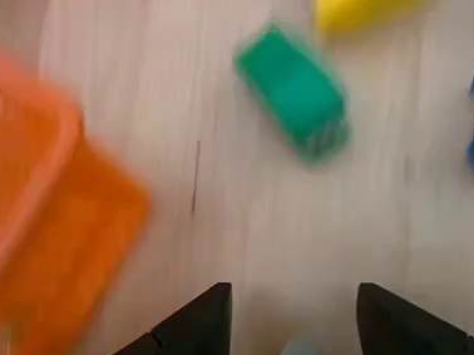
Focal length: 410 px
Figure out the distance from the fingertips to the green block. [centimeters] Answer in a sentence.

The fingertips are 6 cm from the green block.

